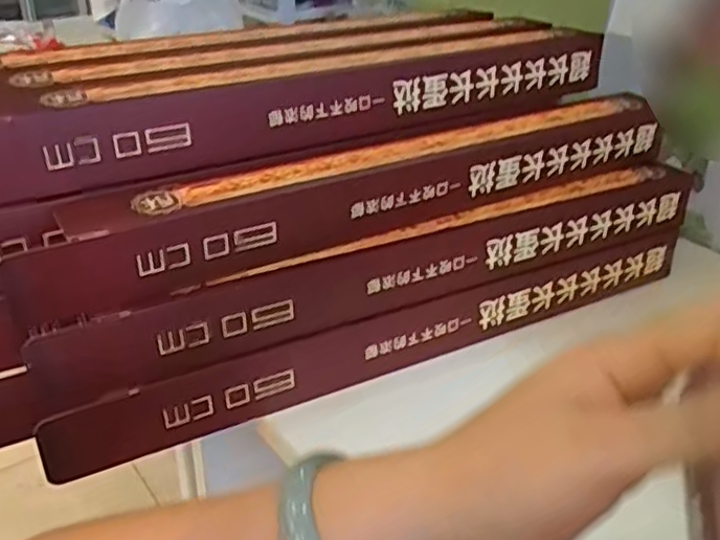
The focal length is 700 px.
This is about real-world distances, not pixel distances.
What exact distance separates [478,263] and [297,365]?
0.195 meters

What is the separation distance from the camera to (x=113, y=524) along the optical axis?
312 mm

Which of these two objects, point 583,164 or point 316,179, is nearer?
point 316,179

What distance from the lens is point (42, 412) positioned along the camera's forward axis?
49.6cm

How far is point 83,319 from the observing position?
0.490 metres

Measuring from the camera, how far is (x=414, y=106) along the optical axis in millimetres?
672

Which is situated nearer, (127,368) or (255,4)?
(127,368)

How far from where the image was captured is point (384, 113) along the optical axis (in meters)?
0.655

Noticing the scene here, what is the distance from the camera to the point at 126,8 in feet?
3.764

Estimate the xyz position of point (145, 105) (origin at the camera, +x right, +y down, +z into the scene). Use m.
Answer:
(-0.166, -0.128, 0.545)

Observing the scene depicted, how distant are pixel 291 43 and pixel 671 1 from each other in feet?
1.350

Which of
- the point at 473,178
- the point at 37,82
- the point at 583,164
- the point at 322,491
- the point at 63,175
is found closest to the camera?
the point at 322,491

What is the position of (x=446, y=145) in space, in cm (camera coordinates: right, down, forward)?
(7.9, -11.3, 63.9)

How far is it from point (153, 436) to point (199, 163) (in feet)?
0.722

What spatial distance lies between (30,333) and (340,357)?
247mm

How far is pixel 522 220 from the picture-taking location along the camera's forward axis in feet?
2.191

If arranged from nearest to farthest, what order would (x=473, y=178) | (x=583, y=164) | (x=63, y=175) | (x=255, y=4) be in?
(x=63, y=175)
(x=473, y=178)
(x=583, y=164)
(x=255, y=4)

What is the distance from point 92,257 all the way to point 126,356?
8.4 centimetres

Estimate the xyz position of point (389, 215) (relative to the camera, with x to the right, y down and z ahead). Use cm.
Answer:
(2.6, -4.8, 61.0)

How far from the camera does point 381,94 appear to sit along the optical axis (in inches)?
25.41

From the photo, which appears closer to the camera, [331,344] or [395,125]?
[331,344]

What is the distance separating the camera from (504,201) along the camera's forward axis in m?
0.682

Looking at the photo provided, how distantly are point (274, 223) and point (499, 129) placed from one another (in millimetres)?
259
